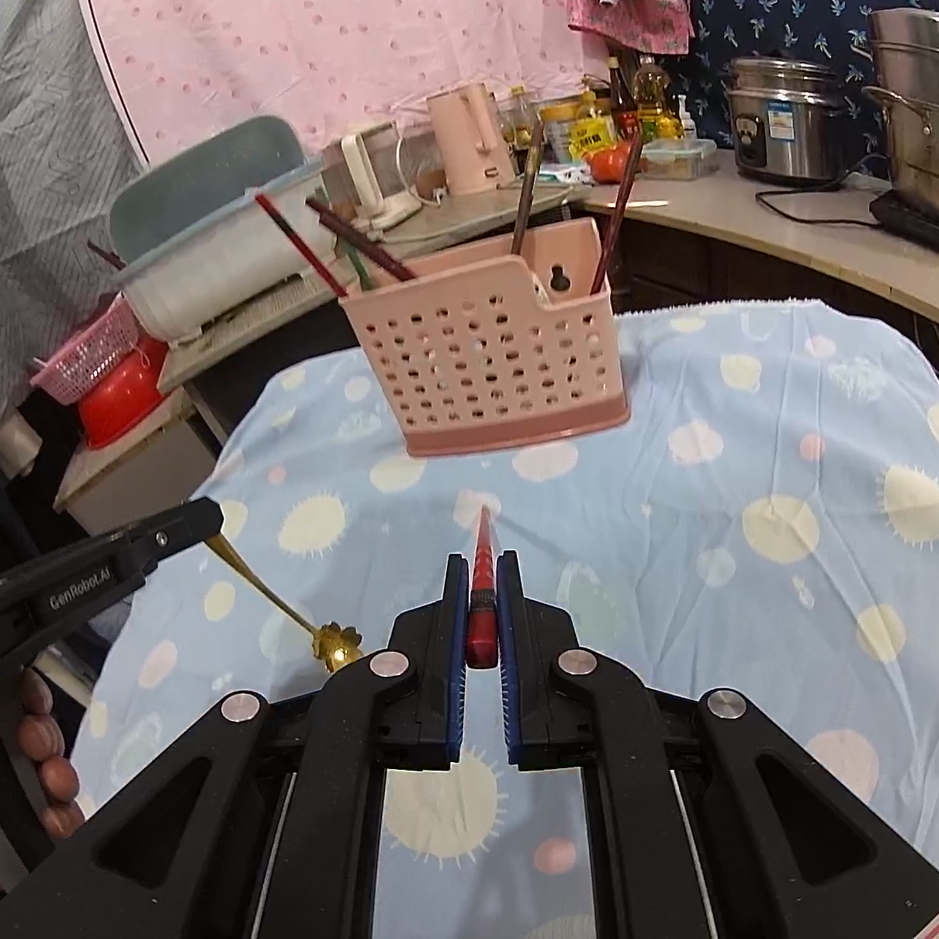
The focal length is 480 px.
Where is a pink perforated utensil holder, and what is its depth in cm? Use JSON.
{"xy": [479, 365], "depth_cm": 33.9}
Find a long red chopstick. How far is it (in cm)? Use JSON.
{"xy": [638, 142], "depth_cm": 28.0}
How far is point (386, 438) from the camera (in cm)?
43.6
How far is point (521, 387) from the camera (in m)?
0.353
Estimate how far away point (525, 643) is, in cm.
8.3
